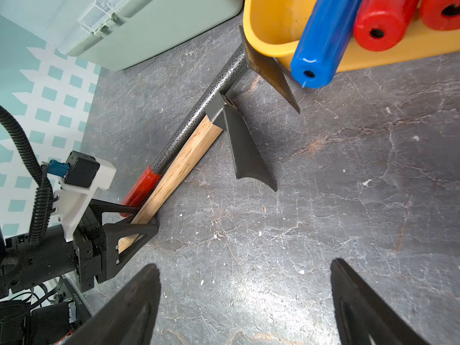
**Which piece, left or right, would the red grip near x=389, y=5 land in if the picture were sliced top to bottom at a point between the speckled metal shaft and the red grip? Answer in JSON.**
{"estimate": "right"}

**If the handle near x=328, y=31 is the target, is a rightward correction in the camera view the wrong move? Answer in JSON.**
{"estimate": "no"}

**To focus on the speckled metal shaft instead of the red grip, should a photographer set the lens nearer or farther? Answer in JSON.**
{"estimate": "farther"}

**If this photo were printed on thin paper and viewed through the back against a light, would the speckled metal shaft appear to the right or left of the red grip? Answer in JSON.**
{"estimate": "right"}

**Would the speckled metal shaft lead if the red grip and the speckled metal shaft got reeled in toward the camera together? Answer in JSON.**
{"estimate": "no"}

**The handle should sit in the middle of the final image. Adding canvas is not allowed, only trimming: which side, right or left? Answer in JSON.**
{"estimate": "left"}

